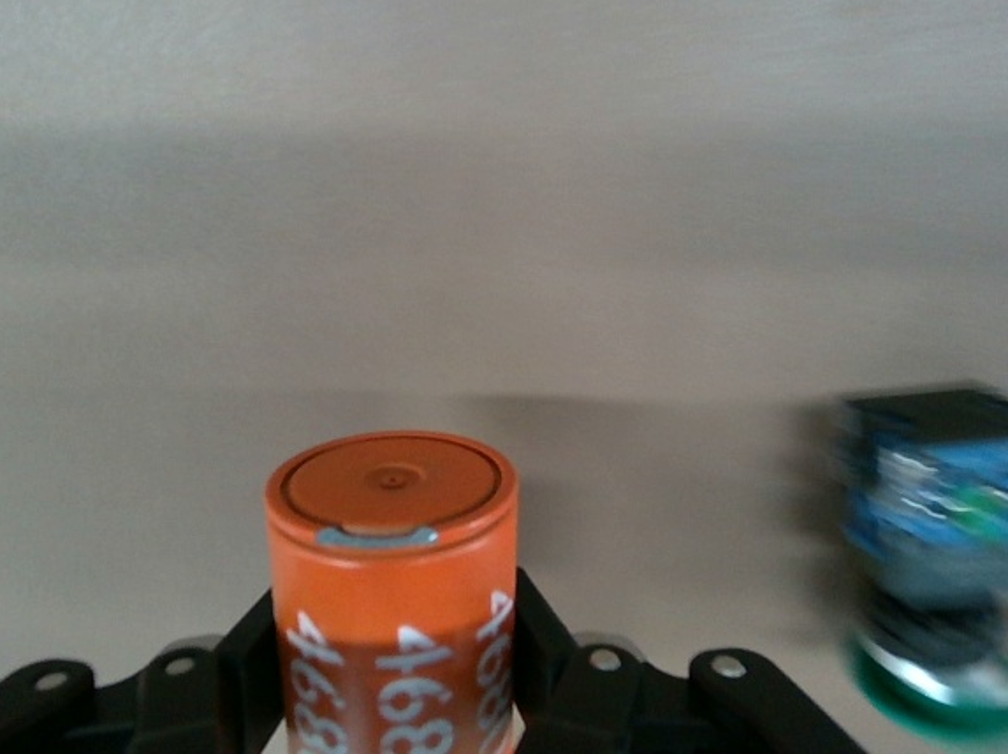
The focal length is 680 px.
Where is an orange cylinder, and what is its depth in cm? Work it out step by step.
Position in the image: (393, 524)
Edges: (273, 593), (514, 593)
Span in pixels = 514 - 273 = 241 px
Real span ≈ 3.9 cm
Distance from the camera = focal length * real span / span in pixels = 680 * 3.9 / 241 = 11.0 cm
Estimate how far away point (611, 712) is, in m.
0.103
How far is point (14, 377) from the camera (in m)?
0.185
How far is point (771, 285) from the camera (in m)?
0.155
